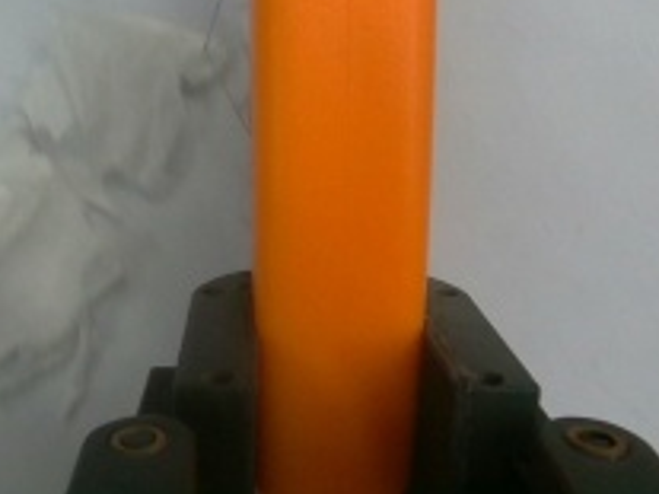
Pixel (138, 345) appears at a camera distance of 153 mm.
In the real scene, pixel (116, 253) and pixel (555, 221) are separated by 110 mm, point to point.
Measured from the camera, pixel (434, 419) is 84 mm away.
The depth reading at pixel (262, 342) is 89 mm.
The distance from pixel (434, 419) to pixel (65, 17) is 131 mm.
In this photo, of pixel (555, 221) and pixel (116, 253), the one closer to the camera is pixel (116, 253).
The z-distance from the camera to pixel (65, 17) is 161 mm.
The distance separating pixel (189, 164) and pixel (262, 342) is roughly 84 mm.
